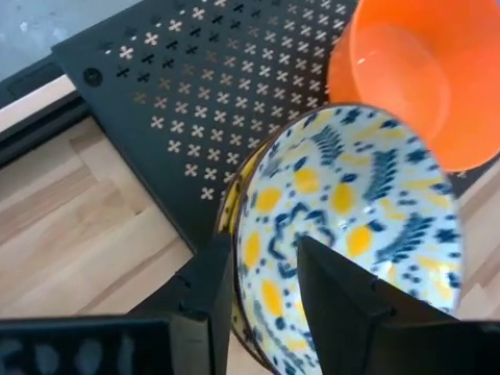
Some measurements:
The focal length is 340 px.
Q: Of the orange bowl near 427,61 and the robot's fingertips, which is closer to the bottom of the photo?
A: The robot's fingertips are nearer the bottom of the photo than the orange bowl near 427,61.
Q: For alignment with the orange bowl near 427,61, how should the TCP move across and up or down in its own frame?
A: You'd move 4.6 in right and 2.3 in up.
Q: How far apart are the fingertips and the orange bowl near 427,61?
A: 7.9 in away.
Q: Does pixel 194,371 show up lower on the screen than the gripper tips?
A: Yes.
